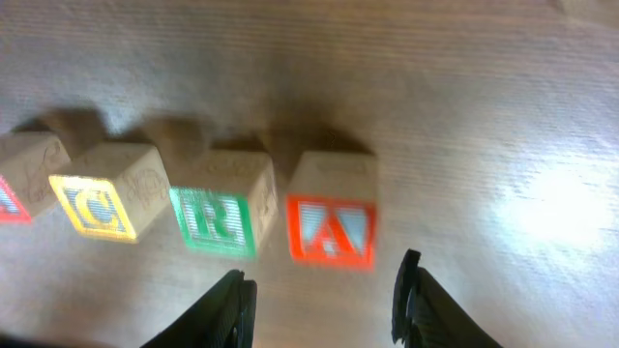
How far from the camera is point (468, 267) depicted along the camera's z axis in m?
0.14

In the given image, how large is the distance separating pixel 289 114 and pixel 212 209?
0.149 ft

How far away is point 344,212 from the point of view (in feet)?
0.33

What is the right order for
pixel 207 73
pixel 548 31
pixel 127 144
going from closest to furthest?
pixel 548 31
pixel 207 73
pixel 127 144

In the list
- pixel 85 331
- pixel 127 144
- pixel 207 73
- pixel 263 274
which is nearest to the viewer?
pixel 207 73

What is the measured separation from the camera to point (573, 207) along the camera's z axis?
11.8 centimetres

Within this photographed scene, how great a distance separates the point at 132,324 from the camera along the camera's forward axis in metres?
0.24

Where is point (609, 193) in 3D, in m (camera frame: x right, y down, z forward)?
(0.109, 0.007, 0.112)

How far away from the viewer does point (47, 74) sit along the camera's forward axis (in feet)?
0.43

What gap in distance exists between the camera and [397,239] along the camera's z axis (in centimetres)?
14.3

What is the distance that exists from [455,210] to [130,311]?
0.762 ft

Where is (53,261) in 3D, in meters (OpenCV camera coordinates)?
(-0.173, 0.060, 0.212)

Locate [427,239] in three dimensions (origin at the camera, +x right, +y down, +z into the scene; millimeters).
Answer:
(54, 29, 139)

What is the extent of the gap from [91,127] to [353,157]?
120 millimetres

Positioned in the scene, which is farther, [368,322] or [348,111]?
[368,322]

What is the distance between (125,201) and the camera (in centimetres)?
12.3

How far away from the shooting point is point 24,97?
0.14 metres

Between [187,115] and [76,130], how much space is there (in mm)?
60

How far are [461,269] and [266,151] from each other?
0.343ft

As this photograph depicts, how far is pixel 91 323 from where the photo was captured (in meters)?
0.25

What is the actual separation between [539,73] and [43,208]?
0.20 metres

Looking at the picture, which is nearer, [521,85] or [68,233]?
[521,85]

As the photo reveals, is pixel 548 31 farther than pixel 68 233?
No
